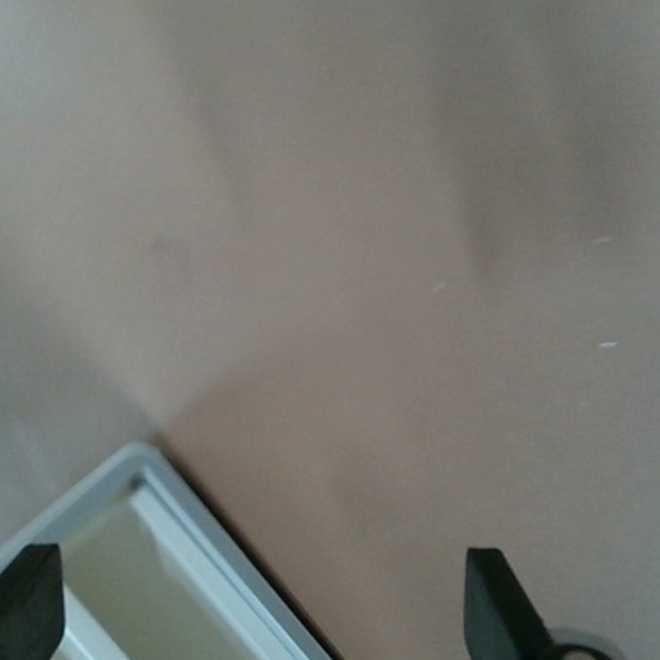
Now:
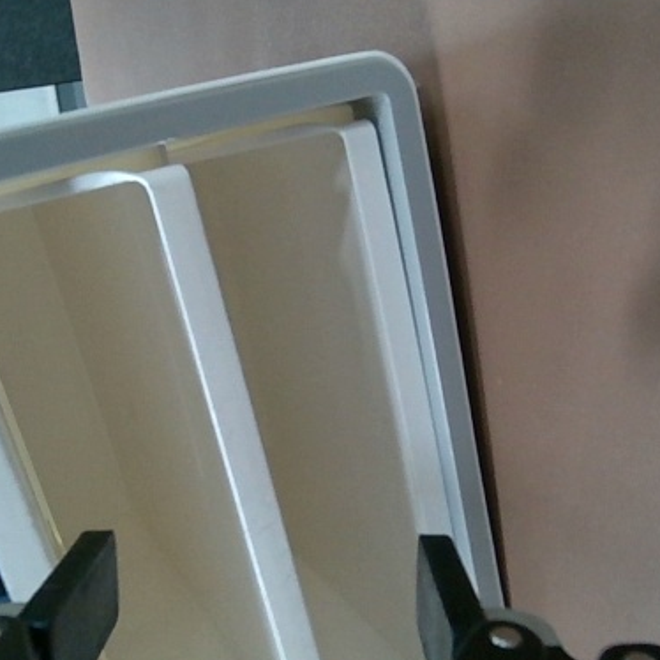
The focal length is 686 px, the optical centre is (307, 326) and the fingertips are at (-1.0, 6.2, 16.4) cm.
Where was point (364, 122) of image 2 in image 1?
[140, 487]
